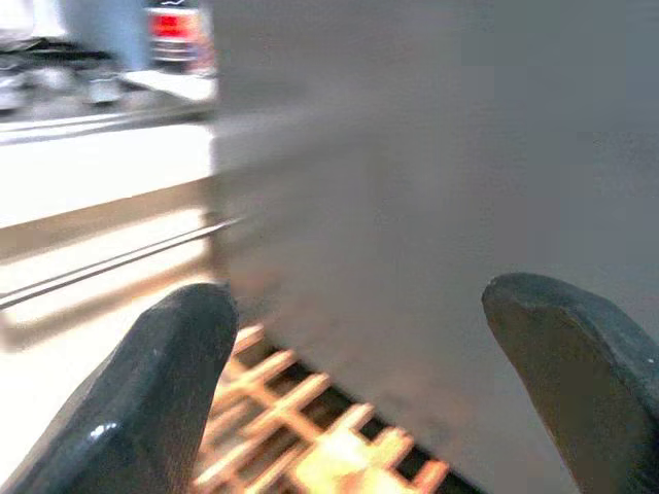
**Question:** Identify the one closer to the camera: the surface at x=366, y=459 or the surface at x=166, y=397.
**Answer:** surface at x=166, y=397

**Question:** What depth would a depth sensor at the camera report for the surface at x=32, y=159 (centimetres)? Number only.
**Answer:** 29.1

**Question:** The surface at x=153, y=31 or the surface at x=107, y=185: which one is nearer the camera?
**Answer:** surface at x=107, y=185

